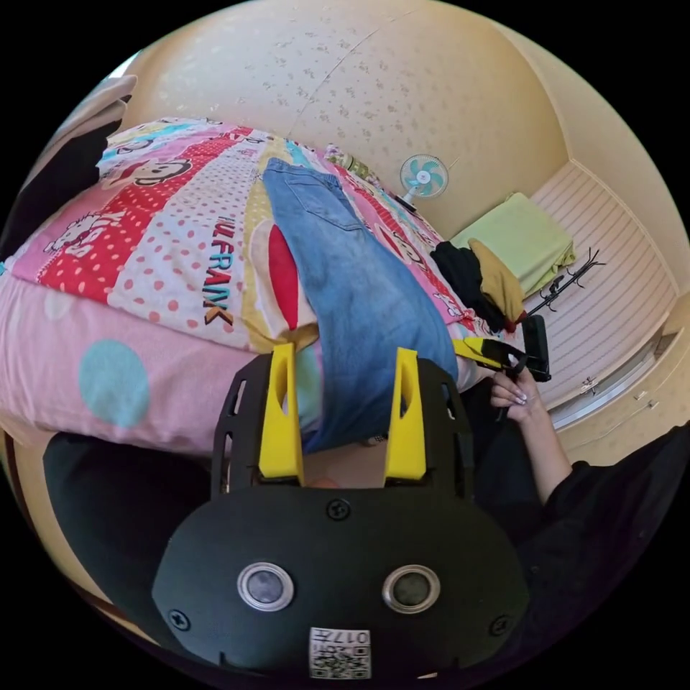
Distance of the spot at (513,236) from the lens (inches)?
about 57.1 in
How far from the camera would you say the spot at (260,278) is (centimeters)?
about 19.5 cm
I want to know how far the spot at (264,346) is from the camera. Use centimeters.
about 17.1 cm
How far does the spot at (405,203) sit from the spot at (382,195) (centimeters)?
about 32.0 cm
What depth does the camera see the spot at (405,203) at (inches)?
about 53.0 in
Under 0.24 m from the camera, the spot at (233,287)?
yes
